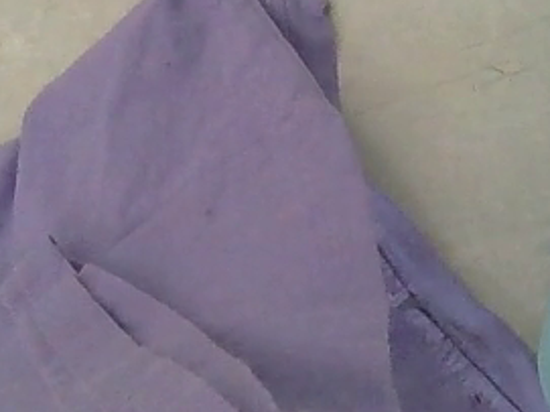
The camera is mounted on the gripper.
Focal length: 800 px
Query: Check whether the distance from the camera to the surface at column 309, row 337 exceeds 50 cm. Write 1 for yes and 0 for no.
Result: 0
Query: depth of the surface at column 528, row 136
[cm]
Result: 25.2
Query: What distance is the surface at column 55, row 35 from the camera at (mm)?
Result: 337
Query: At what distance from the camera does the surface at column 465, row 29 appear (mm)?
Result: 268
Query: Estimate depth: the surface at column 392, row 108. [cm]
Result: 27.2
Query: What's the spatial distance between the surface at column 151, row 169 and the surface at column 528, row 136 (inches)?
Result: 5.0
